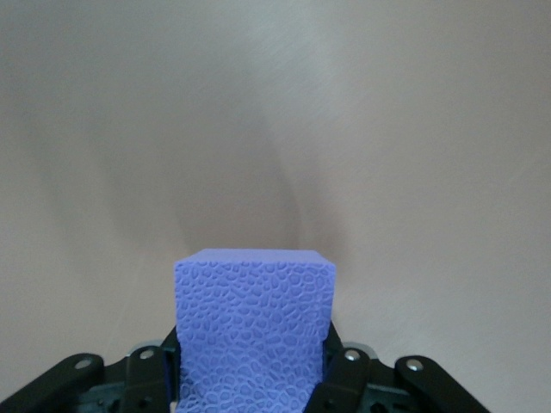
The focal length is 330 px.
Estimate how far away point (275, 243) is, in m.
0.213
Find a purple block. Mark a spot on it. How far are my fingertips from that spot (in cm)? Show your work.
Where the fingertips would meet: pixel (257, 336), depth: about 16.4 cm
Purple block: pixel (253, 307), depth: about 12.9 cm
Ahead = object depth - fingertip depth = 12.9 - 16.4 = -3.5 cm
Right of the fingertips: about 0.1 cm
Down from the fingertips: about -2.4 cm
Straight-line distance = sqrt(ahead^2 + right^2 + down^2) = sqrt((-3.5)^2 + 0.1^2 + (-2.4)^2) = 4.2 cm
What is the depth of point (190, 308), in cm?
13.0
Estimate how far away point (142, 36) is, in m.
0.225
